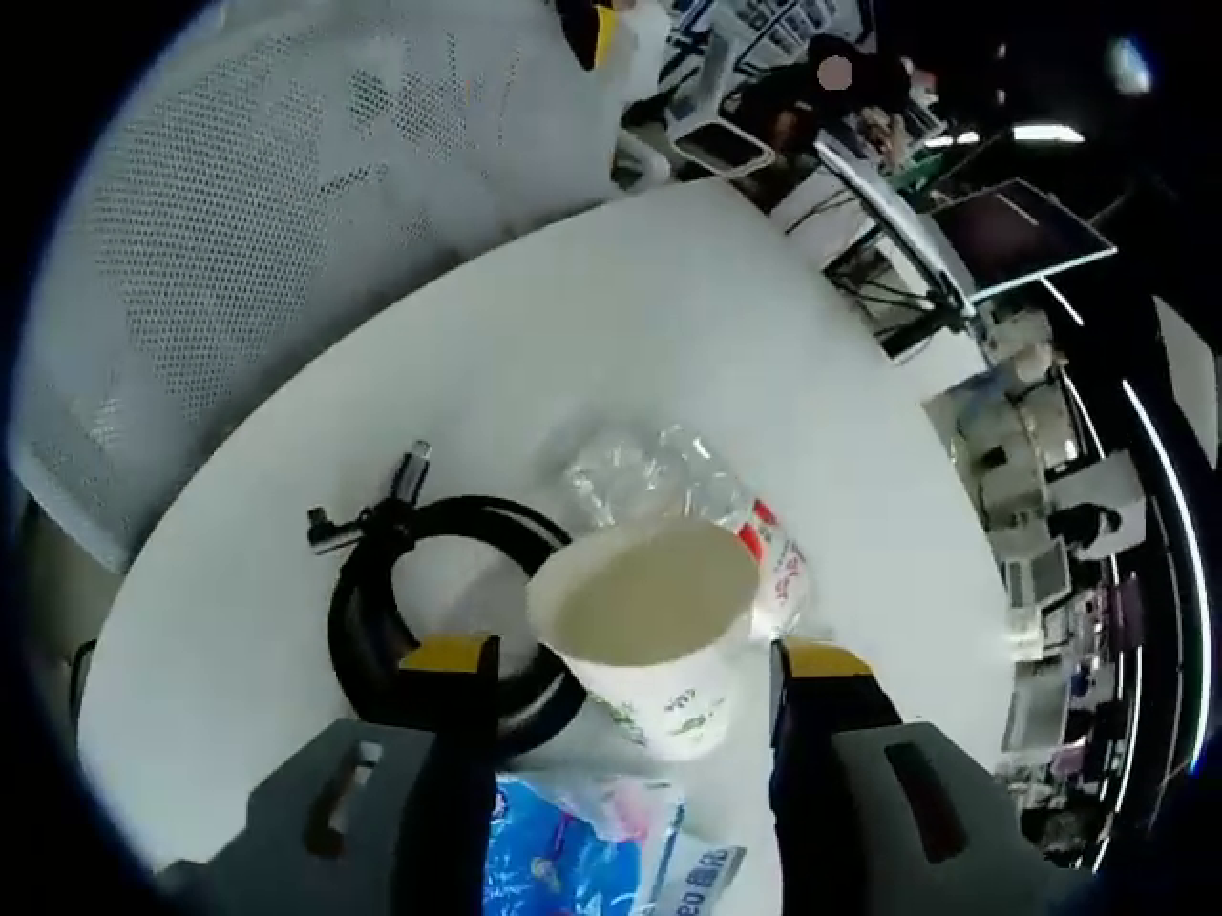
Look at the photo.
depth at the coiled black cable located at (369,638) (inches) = 4.6
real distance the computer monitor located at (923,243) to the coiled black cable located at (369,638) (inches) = 21.6
